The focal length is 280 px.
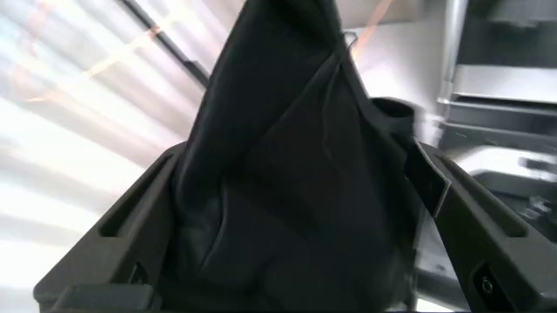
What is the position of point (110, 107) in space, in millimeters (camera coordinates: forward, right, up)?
(1086, -647, 199)

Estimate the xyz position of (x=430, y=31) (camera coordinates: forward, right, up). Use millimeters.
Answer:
(1395, 767, 636)

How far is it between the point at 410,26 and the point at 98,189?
1.66 meters

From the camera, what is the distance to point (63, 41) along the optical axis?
0.92m

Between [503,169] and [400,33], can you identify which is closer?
[503,169]

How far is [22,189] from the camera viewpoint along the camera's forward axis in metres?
0.90

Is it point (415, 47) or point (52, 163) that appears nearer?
point (52, 163)

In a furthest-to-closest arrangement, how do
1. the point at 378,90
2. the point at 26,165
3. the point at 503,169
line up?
1. the point at 378,90
2. the point at 26,165
3. the point at 503,169

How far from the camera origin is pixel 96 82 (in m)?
1.03

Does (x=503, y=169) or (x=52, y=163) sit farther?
(x=52, y=163)

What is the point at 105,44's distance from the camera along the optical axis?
1.03 metres

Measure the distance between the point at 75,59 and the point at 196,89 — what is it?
53.5 cm

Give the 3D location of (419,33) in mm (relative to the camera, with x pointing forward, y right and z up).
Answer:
(1413, 724, 635)

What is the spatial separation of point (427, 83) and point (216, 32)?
3.479ft

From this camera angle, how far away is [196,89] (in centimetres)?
140.8

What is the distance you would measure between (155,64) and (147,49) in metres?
0.07

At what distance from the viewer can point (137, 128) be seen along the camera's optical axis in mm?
1197

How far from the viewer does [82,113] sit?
39.79 inches

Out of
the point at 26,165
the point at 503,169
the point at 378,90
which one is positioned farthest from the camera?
the point at 378,90

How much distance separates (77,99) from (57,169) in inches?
10.15

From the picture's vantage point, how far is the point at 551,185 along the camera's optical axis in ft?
1.03

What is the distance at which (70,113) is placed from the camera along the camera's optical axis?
3.212 ft

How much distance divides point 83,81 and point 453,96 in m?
1.13
